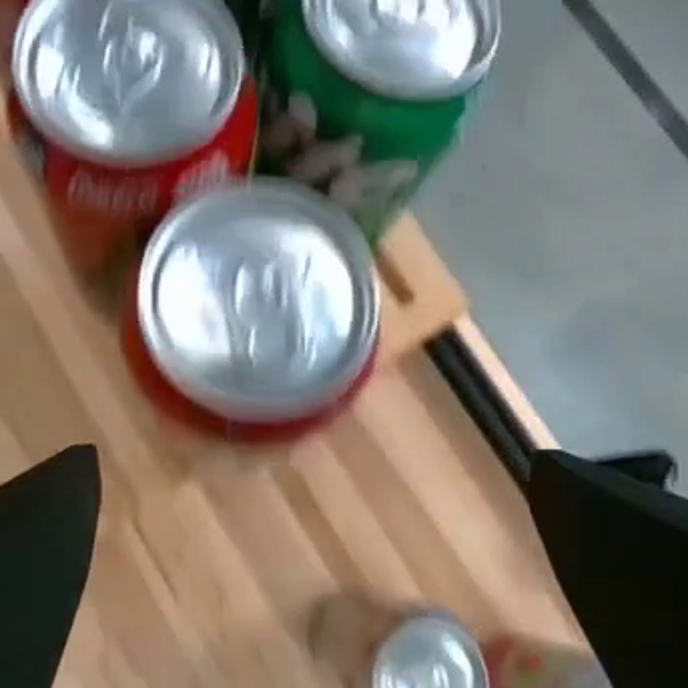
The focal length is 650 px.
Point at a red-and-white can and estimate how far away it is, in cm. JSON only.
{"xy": [133, 101], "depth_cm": 15.0}
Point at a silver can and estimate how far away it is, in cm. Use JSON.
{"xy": [253, 281], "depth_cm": 14.3}
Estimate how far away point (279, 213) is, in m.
0.147
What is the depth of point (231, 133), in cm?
15.8
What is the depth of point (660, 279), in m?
1.506
